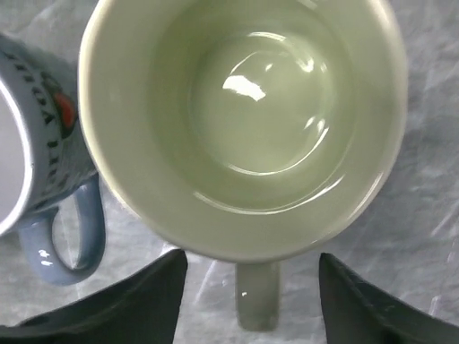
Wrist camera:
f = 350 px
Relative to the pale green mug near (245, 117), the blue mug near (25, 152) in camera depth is closer.
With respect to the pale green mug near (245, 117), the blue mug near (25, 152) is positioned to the left in the frame.
